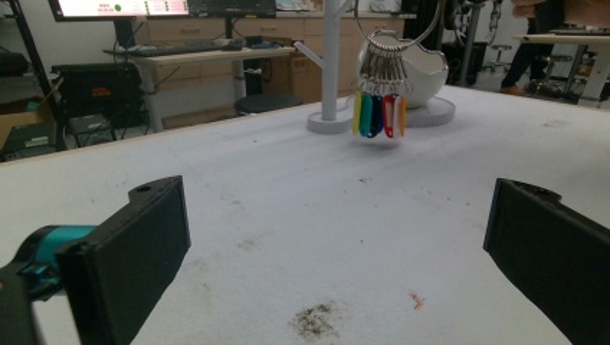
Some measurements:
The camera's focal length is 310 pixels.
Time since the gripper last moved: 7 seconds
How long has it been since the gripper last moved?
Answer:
7 seconds
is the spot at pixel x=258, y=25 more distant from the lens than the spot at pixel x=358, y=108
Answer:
yes
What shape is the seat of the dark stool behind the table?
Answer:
Round
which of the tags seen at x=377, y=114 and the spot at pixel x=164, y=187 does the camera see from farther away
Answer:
the tags seen at x=377, y=114
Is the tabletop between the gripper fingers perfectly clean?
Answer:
No, the tabletop has dark smudges and specks on it.
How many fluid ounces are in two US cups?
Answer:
Two US cups contain 16 US fluid ounces.
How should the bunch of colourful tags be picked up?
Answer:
Grip the metal ring they hang from and lift gently so the tags don't snag on anything nearby.
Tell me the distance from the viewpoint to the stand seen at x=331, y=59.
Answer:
39 cm
